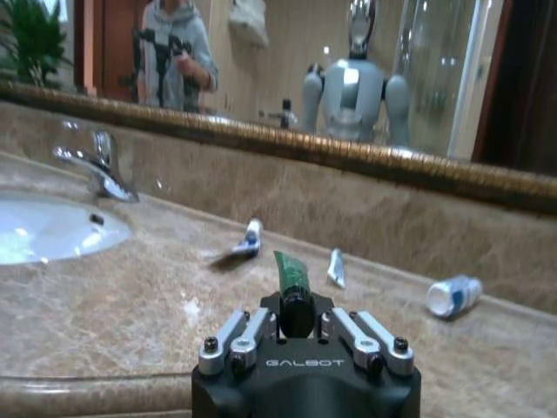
> What depth would a depth sensor at the camera report for the surface at <388, 182>?
About 0.56 metres
> Is the surface at <401, 21> or is the surface at <520, 223> the farther one from the camera?
The surface at <401, 21>
> If I'm looking through this camera, how far away is the surface at <278, 97>?
About 2.88 metres
> Are the camera and the surface at <289, 77> separated by more than 2 metres?
Yes
> Give the depth of the surface at <280, 69> relative to the camera.
About 2.94 metres
> Estimate the camera's range to the surface at <220, 44>.
About 2.33 metres
